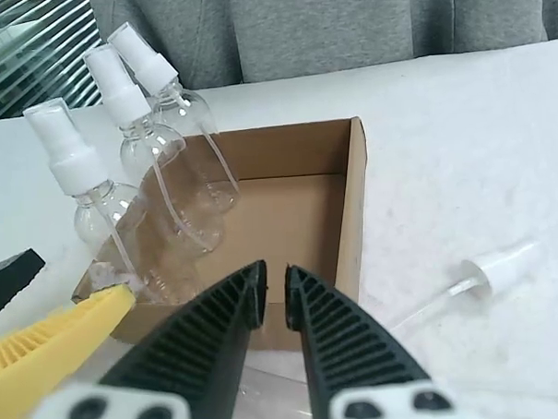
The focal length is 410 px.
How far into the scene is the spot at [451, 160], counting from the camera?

339 mm

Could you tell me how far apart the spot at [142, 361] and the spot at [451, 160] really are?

311 mm

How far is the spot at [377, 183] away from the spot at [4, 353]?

269 mm

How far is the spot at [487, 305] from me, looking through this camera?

242 mm

